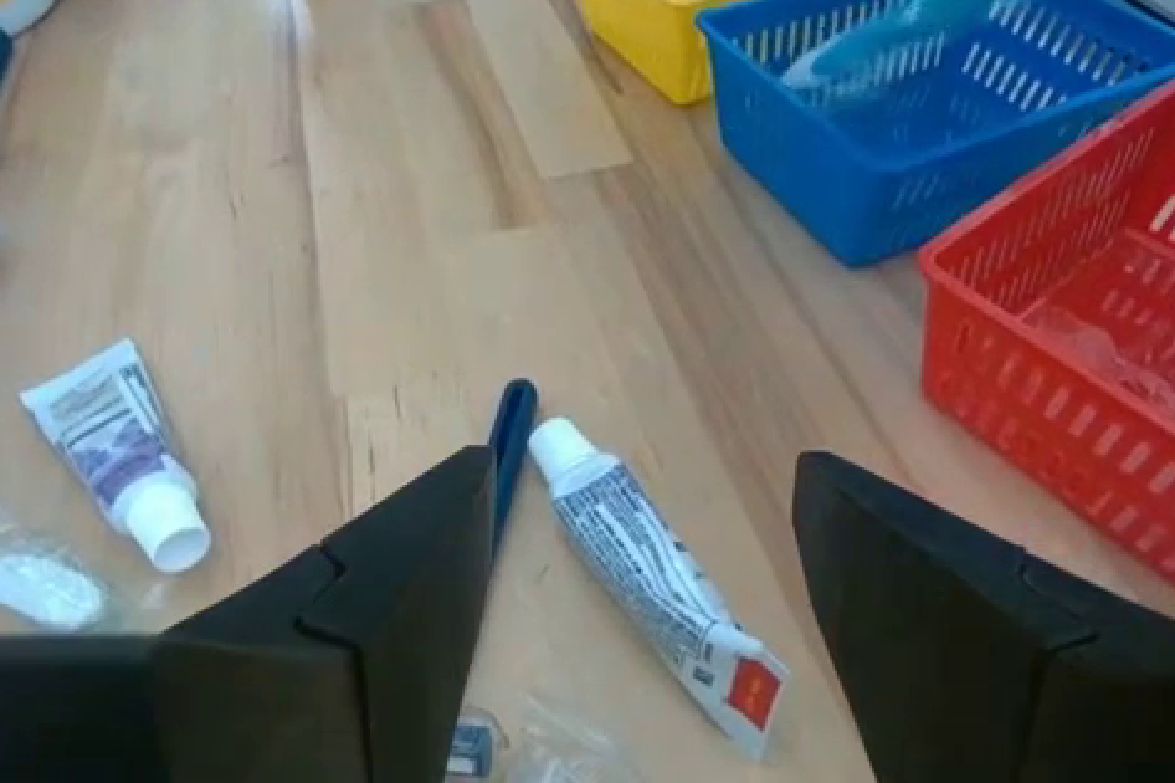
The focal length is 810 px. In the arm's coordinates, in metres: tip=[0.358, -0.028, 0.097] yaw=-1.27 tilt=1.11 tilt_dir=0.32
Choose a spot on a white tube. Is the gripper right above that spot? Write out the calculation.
White tube: pixel (731, 674)
Going straight down, the gripper lands at: (647, 741)
Gap right in the picture ≈ 0.019 m
Gap up in the picture ≈ 0.007 m
Picture right, in the arm's axes = (cos(yaw), sin(yaw)) = (cos(-1.27), sin(-1.27)) = (0.296, -0.955)
Picture up, in the arm's axes = (-sin(yaw), cos(yaw)) = (0.955, 0.296)
Move = gap right · picture right + gap up · picture up = 0.019 · (0.296, -0.955) + 0.007 · (0.955, 0.296) = (0.012, -0.016) m
New position = tip + move = (0.358, -0.028) + (0.012, -0.016) = (0.370, -0.044) m
Distance to move = √(0.012² + (-0.016)²) = 0.02000 m
Lined up (within 0.02 m)? 0.02000 ≥ 0.02, so no
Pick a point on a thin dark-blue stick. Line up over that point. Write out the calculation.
Thin dark-blue stick: pixel (517, 408)
Going straight down, the gripper lands at: (647, 741)
Gap right in the picture ≈ -0.035 m
Gap up in the picture ≈ 0.094 m
Picture right, in the arm's axes = (cos(yaw), sin(yaw)) = (cos(-1.27), sin(-1.27)) = (0.296, -0.955)
Picture up, in the arm's axes = (-sin(yaw), cos(yaw)) = (0.955, 0.296)
Move = gap right · picture right + gap up · picture up = -0.035 · (0.296, -0.955) + 0.094 · (0.955, 0.296) = (0.079, 0.061) m
New position = tip + move = (0.358, -0.028) + (0.079, 0.061) = (0.437, 0.033) m
Distance to move = √(0.079² + 0.061²) = 0.100 m
Lined up to begin with (within 0.02 m)? 0.100 ≥ 0.02, so no
